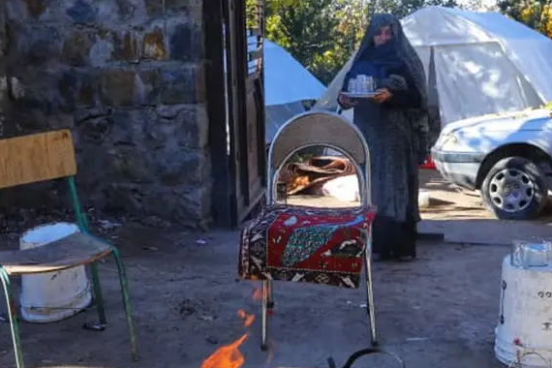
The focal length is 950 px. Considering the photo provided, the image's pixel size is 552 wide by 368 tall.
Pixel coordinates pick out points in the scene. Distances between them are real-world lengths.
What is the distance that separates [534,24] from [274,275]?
497 inches

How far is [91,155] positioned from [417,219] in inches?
104

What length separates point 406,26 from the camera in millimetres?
12882

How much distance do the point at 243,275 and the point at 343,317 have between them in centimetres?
91

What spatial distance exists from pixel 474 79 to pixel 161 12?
6.50m

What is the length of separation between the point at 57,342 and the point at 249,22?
12.6 feet

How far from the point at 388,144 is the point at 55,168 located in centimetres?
227

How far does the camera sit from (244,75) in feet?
24.7

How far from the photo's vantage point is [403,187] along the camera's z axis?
6.28 meters

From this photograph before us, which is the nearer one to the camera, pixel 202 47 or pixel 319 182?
pixel 202 47

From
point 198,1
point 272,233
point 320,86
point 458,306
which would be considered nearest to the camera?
point 272,233

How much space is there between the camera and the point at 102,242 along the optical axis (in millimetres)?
4641

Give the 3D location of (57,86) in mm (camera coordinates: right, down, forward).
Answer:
(-1704, -757, 7469)

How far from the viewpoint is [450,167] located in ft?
28.5

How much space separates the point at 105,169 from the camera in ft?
24.4

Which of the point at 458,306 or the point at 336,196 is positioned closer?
the point at 458,306

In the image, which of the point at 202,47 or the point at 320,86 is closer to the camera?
the point at 202,47

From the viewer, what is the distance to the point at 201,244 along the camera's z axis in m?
6.94

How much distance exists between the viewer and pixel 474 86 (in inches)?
495

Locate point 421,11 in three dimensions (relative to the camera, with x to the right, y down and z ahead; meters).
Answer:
(1.96, -2.32, 12.87)

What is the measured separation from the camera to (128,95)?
7.27m

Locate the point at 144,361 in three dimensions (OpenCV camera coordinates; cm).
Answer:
(-63, 86, 455)

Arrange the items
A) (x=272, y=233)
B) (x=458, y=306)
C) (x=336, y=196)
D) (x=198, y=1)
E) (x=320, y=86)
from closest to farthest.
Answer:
(x=272, y=233) < (x=458, y=306) < (x=198, y=1) < (x=336, y=196) < (x=320, y=86)
